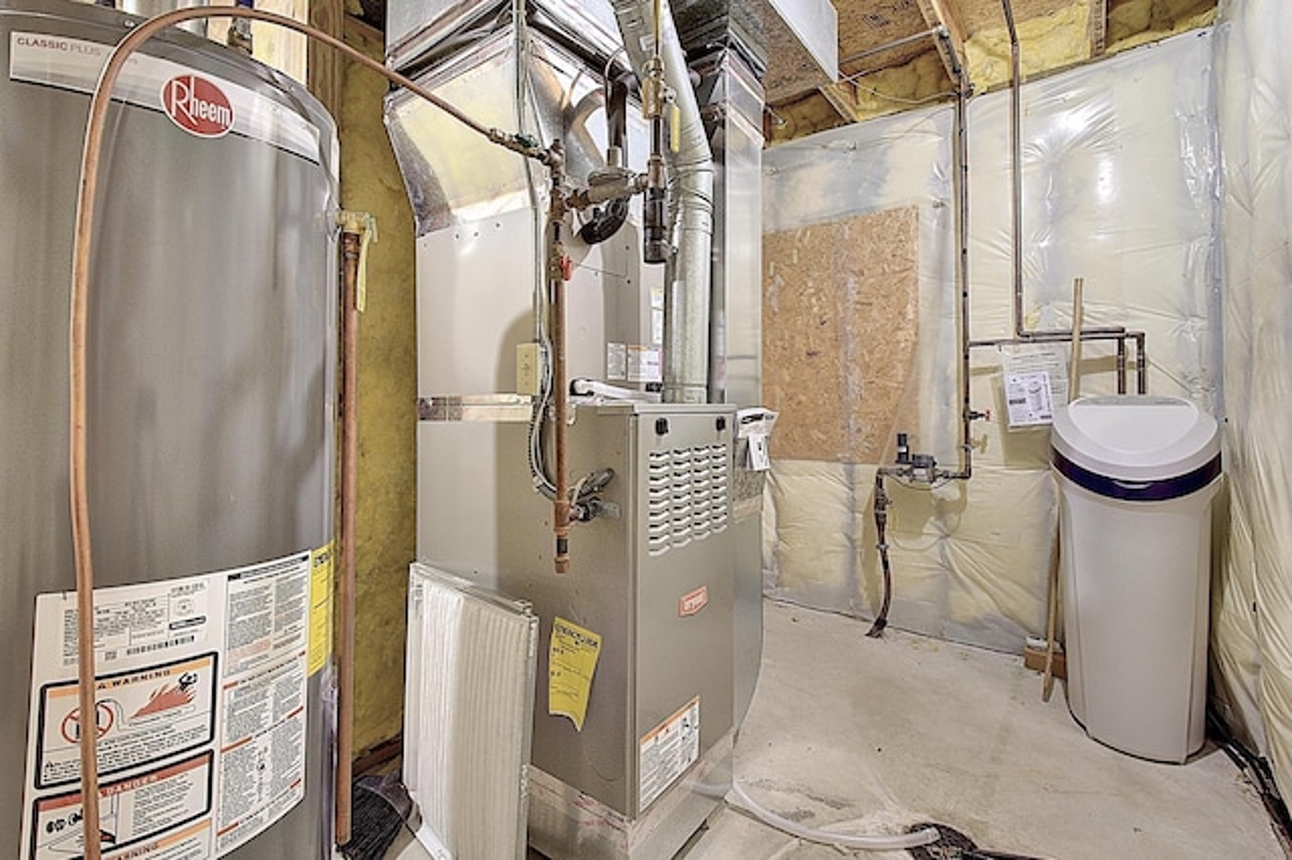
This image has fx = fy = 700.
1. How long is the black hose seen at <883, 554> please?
55 cm
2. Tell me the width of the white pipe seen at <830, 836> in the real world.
2 cm
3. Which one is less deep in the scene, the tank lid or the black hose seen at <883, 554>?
the tank lid
